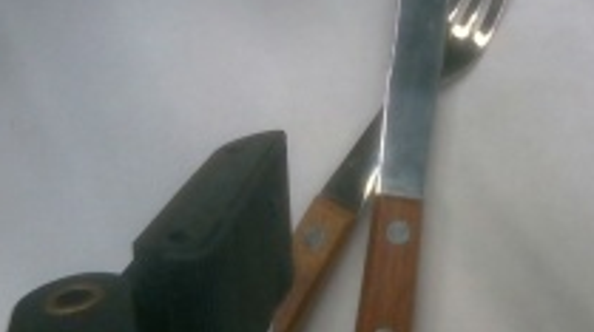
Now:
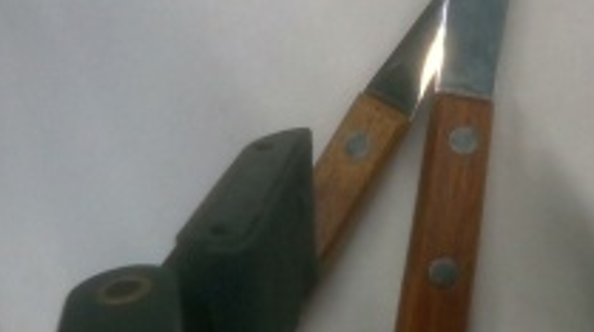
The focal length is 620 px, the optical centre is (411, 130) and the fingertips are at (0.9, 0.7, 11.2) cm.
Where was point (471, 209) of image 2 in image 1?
[406, 289]
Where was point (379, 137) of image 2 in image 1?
[331, 232]
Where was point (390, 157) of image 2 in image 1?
[341, 249]
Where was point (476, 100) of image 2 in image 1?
[408, 199]
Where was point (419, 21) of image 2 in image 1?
[363, 135]
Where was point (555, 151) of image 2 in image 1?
[474, 243]
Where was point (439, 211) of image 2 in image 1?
[379, 290]
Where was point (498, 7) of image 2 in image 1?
[426, 124]
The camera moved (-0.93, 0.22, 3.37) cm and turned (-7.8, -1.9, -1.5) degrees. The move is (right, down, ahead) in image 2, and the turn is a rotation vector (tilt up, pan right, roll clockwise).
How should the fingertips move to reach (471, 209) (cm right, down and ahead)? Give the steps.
Same point in image 1: (406, 289)
Lens distortion: small
With the camera's turn undone = (406, 289) rotated by (7.8, 1.9, 1.5) degrees = (423, 202)
Shift in x = 423 − 471 = -48 px
Pixels from centre = 423 − 411 = 12 px
Depth = (focal length × move right − pixels from centre × move ahead) / shift = (620 × (-0.93) − 12 × 3.37) / (-48) = (-576.6 − 40.44) / (-48) = -617.04 / (-48) = 12.9 cm
Right of the camera = (x − centre x) × depth / focal length = (471 − 411) × 12.9 / 620 = 1.2 cm
Down from the camera = (y − centre y) × depth / focal length = (209 − 130) × 12.9 / 620 = 1.6 cm
From the fingertips = (right, down, depth) − fingertips = (1.2, 1.6, 12.9) − (0.9, 0.7, 11.2) = (0.3, 0.9, 1.7) cm
Between the fingers? maybe
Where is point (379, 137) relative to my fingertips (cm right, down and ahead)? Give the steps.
Same point in image 1: (331, 232)
Lens distortion: small
With the camera's turn undone = (331, 232) rotated by (7.8, 1.9, 1.5) degrees = (351, 145)
Shift in x = 351 − 379 = -28 px
Pixels from centre = 351 − 411 = -60 px
Depth = (focal length × move right − pixels from centre × move ahead) / shift = (620 × (-0.93) − (-60) × 3.37) / (-28) = (-576.6 − (-202.2)) / (-28) = -374.4 / (-28) = 13.4 cm
Right of the camera = (x − centre x) × depth / focal length = (379 − 411) × 13.4 / 620 = -0.7 cm
Down from the camera = (y − centre y) × depth / focal length = (137 − 130) × 13.4 / 620 = 0.2 cm
From the fingertips = (right, down, depth) − fingertips = (-0.7, 0.2, 13.4) − (0.9, 0.7, 11.2) = (-1.6, -0.5, 2.2) cm
Between the fingers? no
